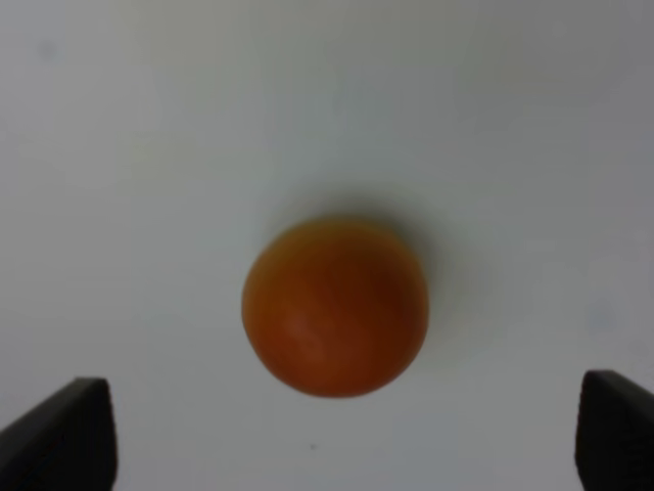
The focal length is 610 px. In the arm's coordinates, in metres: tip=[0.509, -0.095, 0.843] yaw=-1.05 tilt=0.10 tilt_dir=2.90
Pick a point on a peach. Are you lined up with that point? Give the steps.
Peach: at (334, 306)
Spot straight below the gripper: (359, 182)
Offset right in the picture ~ -0.006 m
Offset up in the picture ~ -0.018 m
Picture right, in the arm's axes = (cos(yaw), sin(yaw)) = (cos(-1.05), sin(-1.05)) = (0.498, -0.867)
Picture up, in the arm's axes = (-sin(yaw), cos(yaw)) = (0.867, 0.498)
Move = offset right * picture right + offset up * picture up = -0.006 * (0.498, -0.867) + (-0.018) * (0.867, 0.498) = (-0.019, -0.004) m
Target = tip + move = (0.509, -0.095) + (-0.019, -0.004) = (0.490, -0.099) m
Distance to move = sqrt((-0.019)**2 + (-0.004)**2) = 0.019 m
Lined up (within 0.02 m)? 0.019 < 0.02, so yes
